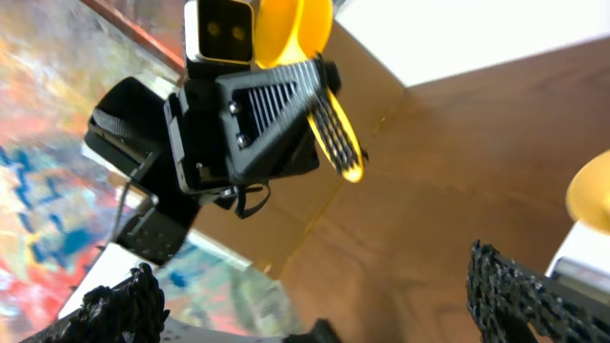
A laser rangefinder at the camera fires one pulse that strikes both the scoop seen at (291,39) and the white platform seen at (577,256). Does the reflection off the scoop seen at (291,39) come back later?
no
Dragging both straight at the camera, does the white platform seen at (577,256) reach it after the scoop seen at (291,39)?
yes
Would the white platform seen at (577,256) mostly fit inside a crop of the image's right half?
yes
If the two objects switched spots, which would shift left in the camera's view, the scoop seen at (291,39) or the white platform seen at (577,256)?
the white platform
